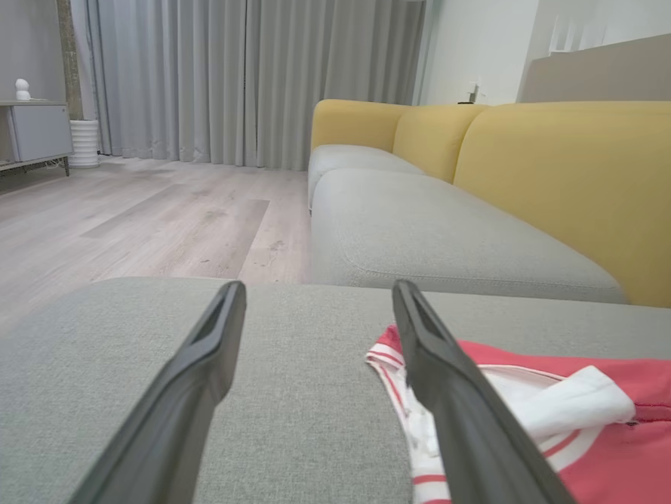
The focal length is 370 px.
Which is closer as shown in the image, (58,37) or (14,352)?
(14,352)

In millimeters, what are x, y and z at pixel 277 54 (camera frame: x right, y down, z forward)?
(-524, -1771, 3320)

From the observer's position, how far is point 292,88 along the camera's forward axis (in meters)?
3.427

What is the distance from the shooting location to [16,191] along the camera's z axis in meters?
2.034

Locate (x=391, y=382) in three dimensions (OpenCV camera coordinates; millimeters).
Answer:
(43, 102, 285)

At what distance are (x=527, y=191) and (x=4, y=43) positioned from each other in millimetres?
3076

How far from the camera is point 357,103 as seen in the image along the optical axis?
2736mm

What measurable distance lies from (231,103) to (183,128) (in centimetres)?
51.7

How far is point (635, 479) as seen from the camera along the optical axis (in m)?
0.203

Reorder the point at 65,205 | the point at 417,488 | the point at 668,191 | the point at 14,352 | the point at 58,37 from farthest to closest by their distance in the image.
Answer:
the point at 58,37
the point at 65,205
the point at 668,191
the point at 14,352
the point at 417,488

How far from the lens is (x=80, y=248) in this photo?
1388mm

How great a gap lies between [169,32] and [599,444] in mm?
3947

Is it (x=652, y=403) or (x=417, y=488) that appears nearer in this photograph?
(x=417, y=488)

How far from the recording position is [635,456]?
21.6 centimetres

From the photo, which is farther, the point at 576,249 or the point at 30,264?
the point at 30,264

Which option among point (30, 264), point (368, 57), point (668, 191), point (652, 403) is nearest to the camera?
point (652, 403)

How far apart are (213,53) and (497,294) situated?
137.45 inches

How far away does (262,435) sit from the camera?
0.753 feet

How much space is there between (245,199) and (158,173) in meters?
1.031

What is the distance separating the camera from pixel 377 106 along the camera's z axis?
2.726m

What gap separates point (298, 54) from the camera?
333.0 centimetres

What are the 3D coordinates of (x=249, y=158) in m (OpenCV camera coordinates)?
(-0.846, -0.918, 3.604)

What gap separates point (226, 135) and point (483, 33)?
2338 millimetres
